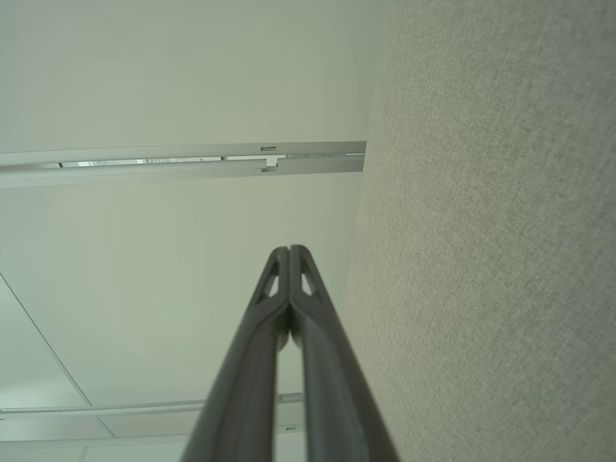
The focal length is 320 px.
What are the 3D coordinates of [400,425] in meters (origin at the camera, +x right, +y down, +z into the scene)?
(0.091, 0.192, 0.319)

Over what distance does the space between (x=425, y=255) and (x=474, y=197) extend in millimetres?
71

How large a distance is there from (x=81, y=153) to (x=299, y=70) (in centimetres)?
47.1

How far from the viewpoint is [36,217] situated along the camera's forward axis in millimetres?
656

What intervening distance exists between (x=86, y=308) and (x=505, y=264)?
0.970m

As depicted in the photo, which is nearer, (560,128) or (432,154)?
(560,128)

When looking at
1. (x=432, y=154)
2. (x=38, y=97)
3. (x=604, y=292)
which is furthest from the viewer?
(x=38, y=97)

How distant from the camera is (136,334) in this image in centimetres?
88.3

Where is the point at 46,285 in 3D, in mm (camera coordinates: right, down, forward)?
(-678, 143, 753)

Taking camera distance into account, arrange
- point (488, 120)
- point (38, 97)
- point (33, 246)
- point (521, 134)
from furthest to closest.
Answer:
1. point (33, 246)
2. point (38, 97)
3. point (488, 120)
4. point (521, 134)

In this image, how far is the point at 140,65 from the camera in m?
0.542

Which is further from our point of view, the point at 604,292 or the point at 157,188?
the point at 157,188

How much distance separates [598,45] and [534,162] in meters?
0.051

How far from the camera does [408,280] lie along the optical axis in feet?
0.950

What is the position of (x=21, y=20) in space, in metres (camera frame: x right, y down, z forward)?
(-0.484, -0.358, 0.471)

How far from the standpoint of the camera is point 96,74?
0.535m

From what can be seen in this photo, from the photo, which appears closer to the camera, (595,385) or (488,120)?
(595,385)

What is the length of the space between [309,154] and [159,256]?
0.445 metres

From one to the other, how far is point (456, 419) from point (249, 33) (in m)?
0.636

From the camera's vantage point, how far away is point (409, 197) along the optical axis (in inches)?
11.15

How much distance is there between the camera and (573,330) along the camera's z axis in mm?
144

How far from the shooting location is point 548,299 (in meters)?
0.155

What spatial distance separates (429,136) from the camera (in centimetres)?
24.9
